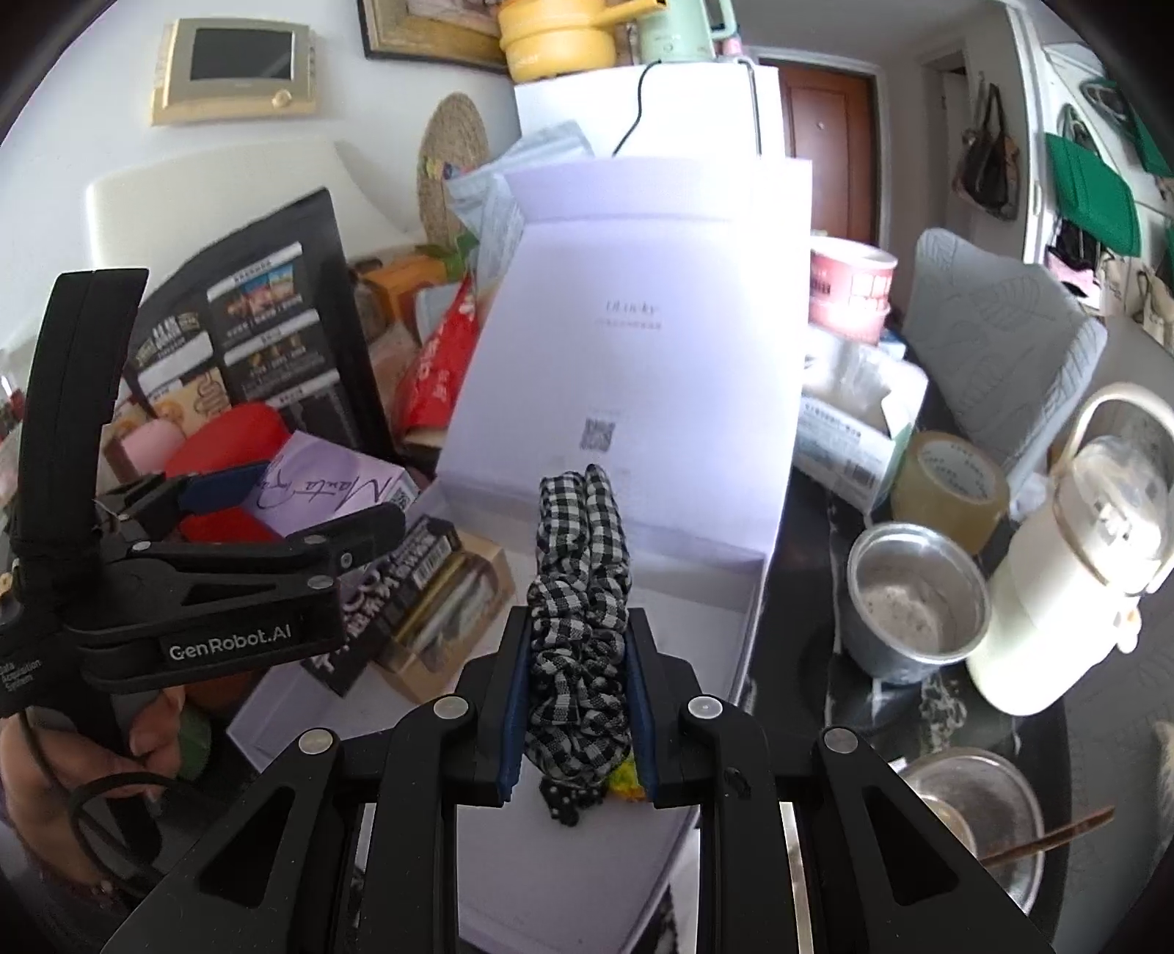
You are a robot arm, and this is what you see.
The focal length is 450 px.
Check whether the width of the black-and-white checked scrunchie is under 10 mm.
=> no
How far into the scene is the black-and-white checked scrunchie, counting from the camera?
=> It's about 95 mm away.
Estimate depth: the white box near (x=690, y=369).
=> Its depth is about 251 mm.
